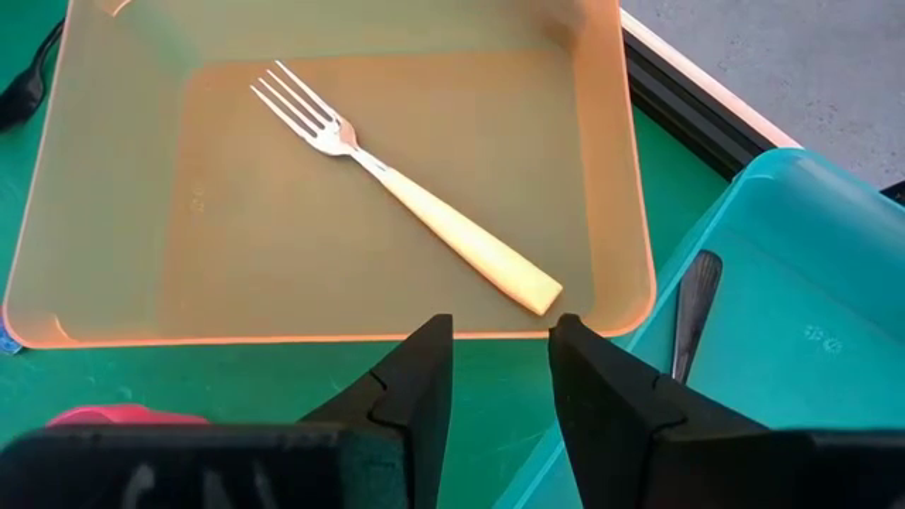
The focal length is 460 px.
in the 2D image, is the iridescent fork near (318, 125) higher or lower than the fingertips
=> higher
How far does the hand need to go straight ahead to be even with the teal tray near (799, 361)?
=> 0.094 m
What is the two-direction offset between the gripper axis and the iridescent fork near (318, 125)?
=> left: 0.093 m, then up: 0.034 m
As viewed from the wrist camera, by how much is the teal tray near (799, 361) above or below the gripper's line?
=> down: 0.070 m
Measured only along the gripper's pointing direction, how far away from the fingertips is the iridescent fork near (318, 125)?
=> 0.182 m
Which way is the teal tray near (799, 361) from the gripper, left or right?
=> right
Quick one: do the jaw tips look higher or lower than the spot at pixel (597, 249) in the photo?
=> lower
